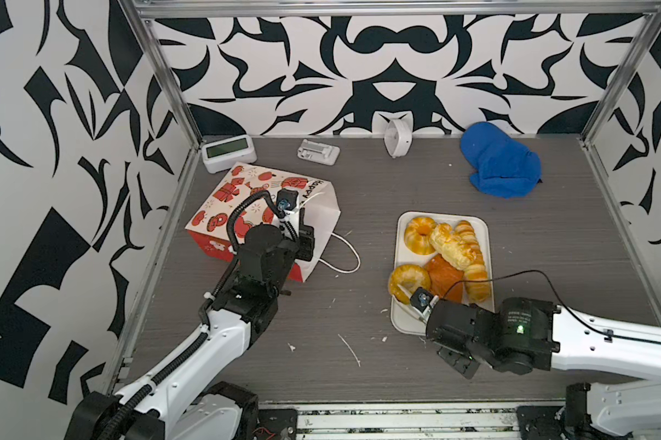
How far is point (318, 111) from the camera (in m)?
1.204
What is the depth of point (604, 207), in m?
1.103
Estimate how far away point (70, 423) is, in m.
0.415
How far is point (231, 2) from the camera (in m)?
0.952
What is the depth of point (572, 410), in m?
0.668
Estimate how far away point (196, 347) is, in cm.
51.7
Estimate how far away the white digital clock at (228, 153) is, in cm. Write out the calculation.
Real size ≈ 14.1 cm
Edges: (202, 160), (255, 146)
Apparent size = √((255 − 202)² + (160 − 146)²) = 55 px
Focal length ≈ 420 px
Distance = focal length × real size ÷ apparent size = 420 × 14.1 ÷ 55 = 107.7 cm
